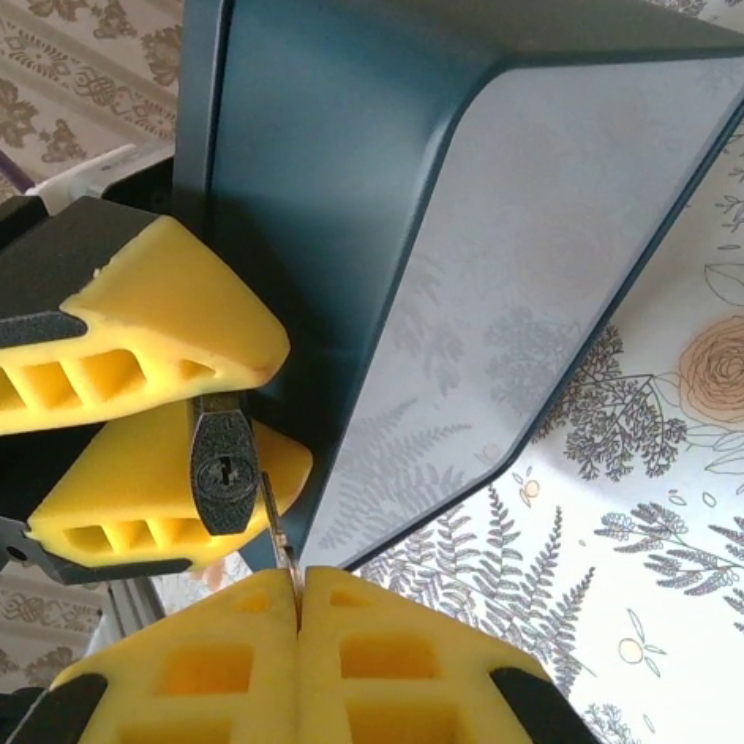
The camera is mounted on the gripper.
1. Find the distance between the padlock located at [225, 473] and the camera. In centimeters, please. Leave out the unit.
11.8
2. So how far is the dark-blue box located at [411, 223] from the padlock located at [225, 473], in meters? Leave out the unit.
0.057
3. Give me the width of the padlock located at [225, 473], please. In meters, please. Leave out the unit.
0.013
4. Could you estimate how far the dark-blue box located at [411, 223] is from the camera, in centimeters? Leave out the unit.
10.3
